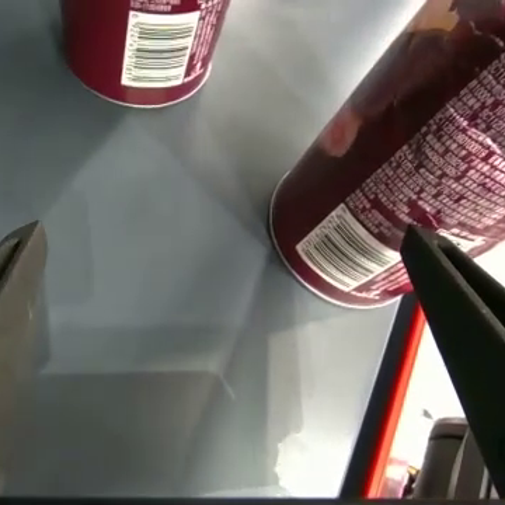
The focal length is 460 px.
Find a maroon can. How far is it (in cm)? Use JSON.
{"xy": [139, 41], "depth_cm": 15.9}
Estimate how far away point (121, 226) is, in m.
0.17
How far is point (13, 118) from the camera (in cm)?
17.5
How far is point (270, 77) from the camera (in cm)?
20.7
